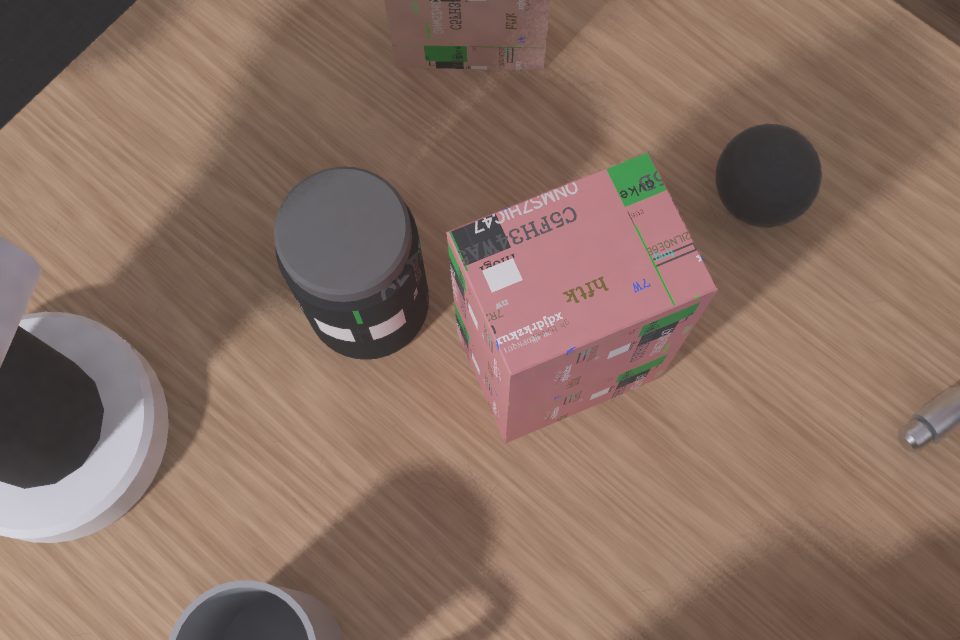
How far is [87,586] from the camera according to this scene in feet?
1.937

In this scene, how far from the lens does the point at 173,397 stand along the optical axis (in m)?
0.617

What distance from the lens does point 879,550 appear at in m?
0.592

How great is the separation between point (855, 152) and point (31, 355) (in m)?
0.458

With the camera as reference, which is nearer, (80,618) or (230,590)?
(230,590)

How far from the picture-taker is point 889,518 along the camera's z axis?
596 millimetres

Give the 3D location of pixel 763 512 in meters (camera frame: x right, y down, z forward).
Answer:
(0.150, 0.102, 0.598)

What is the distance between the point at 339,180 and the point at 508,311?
117 mm

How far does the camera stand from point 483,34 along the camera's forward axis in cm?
63.0

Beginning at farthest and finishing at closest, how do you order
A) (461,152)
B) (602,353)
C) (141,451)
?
(461,152), (141,451), (602,353)

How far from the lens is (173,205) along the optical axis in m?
0.648

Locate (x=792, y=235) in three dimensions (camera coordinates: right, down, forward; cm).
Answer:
(17.7, -4.8, 64.0)

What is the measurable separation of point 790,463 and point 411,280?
230 mm

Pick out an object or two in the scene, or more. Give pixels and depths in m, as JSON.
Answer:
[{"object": "ball", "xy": [768, 175], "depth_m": 0.591}, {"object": "box", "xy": [576, 294], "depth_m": 0.459}]

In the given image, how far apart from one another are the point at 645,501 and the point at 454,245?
8.26 inches

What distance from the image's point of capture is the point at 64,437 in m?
0.537

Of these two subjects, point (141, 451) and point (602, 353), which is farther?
point (141, 451)

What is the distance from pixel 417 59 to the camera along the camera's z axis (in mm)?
659
